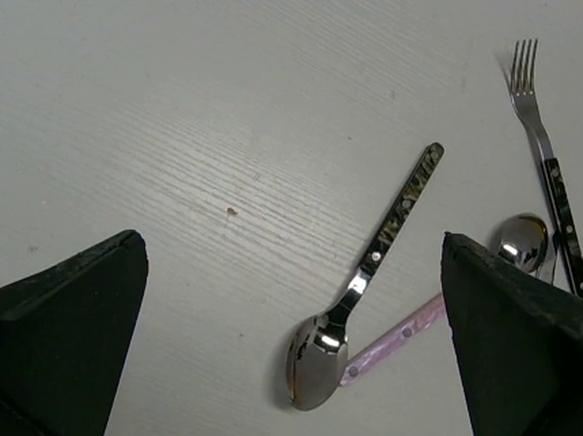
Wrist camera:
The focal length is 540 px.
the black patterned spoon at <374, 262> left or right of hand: right
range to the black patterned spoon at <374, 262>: 0.36 m
